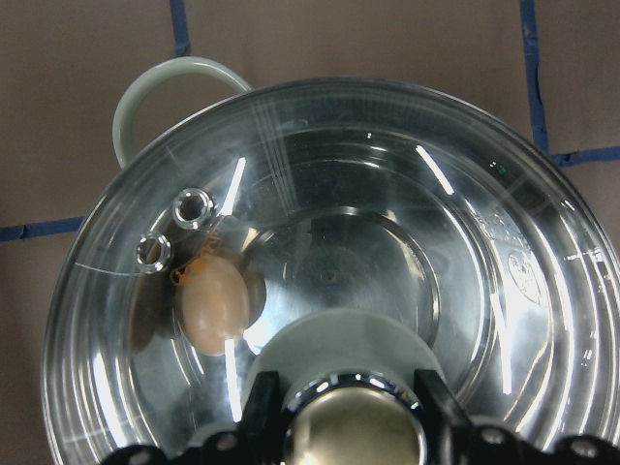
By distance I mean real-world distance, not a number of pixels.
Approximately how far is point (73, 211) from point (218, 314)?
15.4 cm

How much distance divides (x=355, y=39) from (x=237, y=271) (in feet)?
0.591

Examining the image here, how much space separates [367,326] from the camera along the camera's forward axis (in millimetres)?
169

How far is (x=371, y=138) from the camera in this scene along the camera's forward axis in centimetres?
20.3

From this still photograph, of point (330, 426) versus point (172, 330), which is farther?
point (172, 330)

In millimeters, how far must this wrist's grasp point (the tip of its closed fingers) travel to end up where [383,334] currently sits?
26

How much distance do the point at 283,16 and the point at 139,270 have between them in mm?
206

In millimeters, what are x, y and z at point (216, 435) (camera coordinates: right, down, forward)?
(-24, 51, 112)

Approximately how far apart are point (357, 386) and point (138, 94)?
157 millimetres

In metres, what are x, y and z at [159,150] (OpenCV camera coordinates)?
(-0.063, -0.034, 0.187)

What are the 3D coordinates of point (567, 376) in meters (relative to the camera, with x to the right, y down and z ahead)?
(0.117, 0.066, 0.205)

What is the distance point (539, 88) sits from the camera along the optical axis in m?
0.312

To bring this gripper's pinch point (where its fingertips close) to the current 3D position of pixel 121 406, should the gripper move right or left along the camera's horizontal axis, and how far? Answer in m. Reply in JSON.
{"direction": "left", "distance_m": 0.098}

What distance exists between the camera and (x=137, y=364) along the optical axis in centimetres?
21.5

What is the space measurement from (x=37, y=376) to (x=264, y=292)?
0.659 ft

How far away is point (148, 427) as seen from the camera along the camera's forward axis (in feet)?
0.697

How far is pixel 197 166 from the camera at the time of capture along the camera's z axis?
0.648 feet

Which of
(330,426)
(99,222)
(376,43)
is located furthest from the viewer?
(376,43)

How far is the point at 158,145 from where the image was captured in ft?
0.611

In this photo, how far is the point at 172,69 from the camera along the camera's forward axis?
0.199m

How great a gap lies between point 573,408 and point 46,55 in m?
0.386

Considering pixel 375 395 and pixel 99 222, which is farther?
pixel 99 222

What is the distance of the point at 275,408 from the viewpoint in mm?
140

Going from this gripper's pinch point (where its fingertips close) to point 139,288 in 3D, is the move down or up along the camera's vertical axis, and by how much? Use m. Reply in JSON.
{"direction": "up", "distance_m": 0.032}

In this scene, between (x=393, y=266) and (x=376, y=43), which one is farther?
(x=376, y=43)

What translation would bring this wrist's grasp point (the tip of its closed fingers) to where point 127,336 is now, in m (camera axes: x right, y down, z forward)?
(-0.097, -0.009, 0.048)

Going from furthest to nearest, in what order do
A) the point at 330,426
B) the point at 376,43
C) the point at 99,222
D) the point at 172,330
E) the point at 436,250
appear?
the point at 376,43 → the point at 436,250 → the point at 172,330 → the point at 99,222 → the point at 330,426
